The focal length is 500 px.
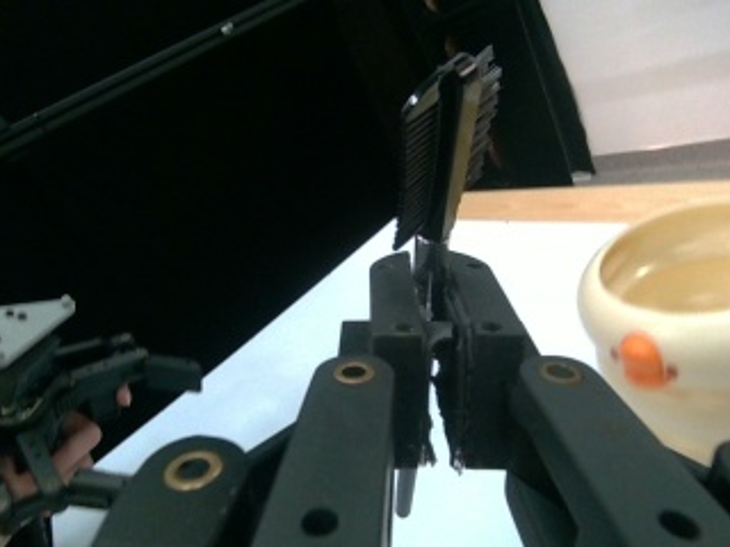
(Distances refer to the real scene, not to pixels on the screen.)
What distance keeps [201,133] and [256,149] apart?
13.5 cm

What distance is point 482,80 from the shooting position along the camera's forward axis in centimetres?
8.4

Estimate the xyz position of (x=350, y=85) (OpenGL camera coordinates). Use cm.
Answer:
(-3.9, 51.1, -134.5)

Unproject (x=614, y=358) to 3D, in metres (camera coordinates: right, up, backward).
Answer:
(0.099, -0.034, -0.192)

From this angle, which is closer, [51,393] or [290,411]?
[51,393]

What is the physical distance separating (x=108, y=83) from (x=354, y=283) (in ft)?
2.599

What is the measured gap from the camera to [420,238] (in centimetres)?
10.1

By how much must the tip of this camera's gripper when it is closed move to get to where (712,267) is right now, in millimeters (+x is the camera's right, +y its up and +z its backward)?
(154, 11, -119)

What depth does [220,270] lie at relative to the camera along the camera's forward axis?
1.206 meters

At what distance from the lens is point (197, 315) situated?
46.83 inches

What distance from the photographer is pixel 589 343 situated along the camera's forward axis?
1.044ft

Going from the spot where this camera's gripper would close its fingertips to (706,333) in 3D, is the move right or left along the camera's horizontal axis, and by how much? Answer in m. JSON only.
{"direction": "right", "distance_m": 0.105}

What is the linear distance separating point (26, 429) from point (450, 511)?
0.790ft

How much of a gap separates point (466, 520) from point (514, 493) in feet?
0.690

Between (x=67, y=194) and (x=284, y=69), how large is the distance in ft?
1.887

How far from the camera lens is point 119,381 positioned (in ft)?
1.110

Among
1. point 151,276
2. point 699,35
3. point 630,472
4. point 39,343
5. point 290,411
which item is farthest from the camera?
point 699,35

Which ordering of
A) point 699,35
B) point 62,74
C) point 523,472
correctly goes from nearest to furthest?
point 523,472, point 62,74, point 699,35

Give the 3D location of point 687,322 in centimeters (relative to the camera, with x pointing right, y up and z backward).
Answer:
(11.4, -1.7, -17.0)

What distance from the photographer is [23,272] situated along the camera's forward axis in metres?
0.989

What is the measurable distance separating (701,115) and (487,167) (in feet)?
2.067

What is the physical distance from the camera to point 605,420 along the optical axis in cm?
6.1

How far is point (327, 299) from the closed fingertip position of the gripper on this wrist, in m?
0.456

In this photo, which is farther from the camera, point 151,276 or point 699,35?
point 699,35

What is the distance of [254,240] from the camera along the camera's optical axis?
4.092 ft

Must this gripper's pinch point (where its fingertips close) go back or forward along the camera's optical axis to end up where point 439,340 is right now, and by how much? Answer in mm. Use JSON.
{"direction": "back", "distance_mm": 22}
